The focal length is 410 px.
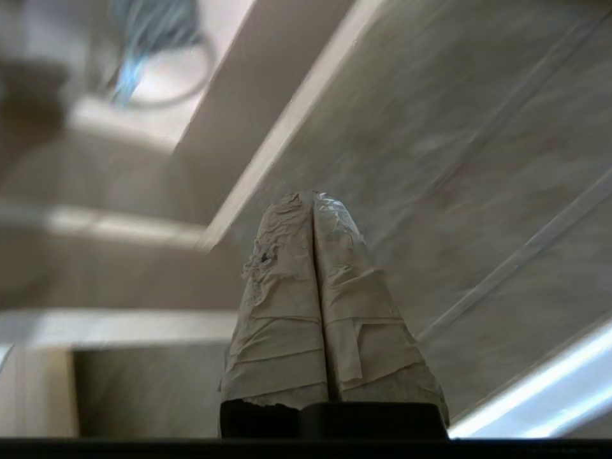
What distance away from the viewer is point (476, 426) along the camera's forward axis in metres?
0.314

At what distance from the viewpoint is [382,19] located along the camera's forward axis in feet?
1.275

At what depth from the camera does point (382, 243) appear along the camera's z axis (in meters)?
0.374

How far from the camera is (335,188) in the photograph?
0.419 meters

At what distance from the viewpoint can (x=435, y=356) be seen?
33.1cm

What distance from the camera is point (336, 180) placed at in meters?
0.419

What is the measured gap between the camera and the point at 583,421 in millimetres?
319
